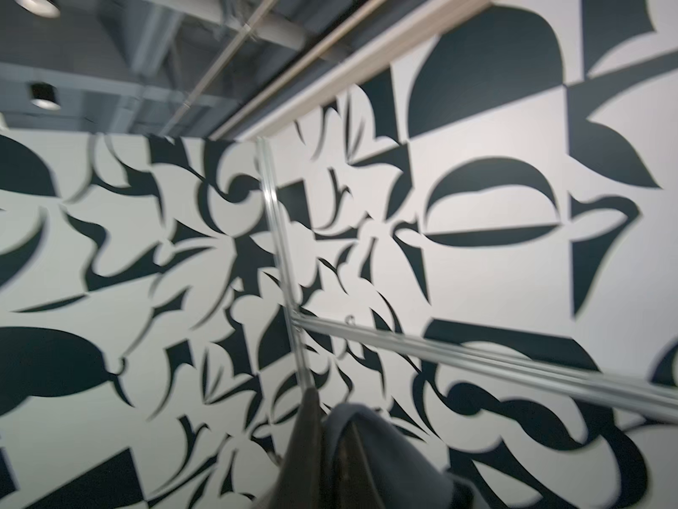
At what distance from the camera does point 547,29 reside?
1.203 ft

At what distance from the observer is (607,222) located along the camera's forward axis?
0.364 meters

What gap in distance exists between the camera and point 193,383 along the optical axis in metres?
0.736

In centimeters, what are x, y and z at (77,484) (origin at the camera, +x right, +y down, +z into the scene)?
(-53.7, 44.3, 58.3)

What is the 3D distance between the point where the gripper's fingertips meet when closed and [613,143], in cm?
45.7

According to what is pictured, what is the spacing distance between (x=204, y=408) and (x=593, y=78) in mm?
975

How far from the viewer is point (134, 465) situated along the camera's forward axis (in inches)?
25.56

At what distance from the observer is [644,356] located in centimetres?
36.7

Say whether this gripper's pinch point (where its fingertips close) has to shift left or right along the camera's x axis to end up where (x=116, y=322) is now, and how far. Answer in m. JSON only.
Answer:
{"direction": "left", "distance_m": 0.488}

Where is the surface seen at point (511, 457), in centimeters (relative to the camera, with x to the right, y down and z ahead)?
(32.6, 35.7, 52.9)

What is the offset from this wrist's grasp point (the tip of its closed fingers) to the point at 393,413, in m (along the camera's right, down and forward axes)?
(0.141, 0.331, 0.632)

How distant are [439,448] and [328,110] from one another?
0.768 metres

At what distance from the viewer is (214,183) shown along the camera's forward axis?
0.774 meters

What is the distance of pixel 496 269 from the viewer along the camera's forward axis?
47.4cm

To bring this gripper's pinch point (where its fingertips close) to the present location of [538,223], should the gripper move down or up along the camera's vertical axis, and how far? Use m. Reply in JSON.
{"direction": "up", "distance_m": 0.094}

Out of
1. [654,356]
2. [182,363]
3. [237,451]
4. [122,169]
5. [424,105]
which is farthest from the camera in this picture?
[237,451]

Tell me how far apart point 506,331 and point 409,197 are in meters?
0.282

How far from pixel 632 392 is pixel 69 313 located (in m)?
0.956

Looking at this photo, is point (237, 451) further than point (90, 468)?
Yes

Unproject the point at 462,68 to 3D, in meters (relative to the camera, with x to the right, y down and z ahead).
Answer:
(0.192, -0.271, 0.445)

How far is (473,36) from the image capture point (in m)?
0.426

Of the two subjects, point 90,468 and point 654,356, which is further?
point 90,468

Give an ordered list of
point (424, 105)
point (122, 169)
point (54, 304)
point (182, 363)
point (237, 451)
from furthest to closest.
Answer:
point (237, 451) > point (182, 363) > point (122, 169) > point (54, 304) > point (424, 105)

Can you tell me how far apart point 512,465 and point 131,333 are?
0.832m

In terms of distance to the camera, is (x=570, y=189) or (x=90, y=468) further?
(x=90, y=468)

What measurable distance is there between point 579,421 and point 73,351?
0.927 metres

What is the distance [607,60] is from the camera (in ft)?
1.100
